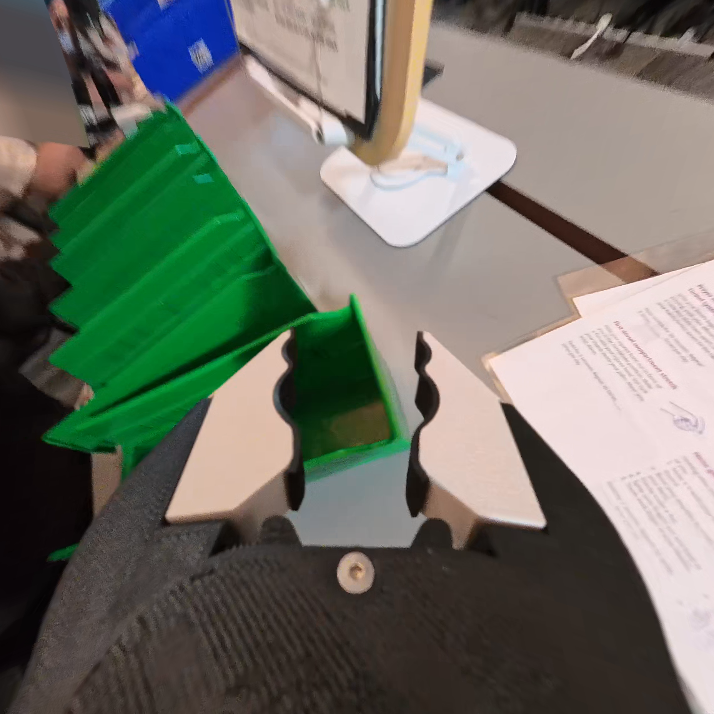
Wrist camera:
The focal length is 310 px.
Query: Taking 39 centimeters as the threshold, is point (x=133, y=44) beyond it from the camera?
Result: yes
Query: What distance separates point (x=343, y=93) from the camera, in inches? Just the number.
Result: 7.9
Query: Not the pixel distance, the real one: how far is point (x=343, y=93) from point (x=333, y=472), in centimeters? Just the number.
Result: 27.9
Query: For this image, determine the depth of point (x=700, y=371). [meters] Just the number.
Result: 0.207
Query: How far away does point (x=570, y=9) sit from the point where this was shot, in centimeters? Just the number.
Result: 142.4
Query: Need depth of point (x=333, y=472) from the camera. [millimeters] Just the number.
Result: 268
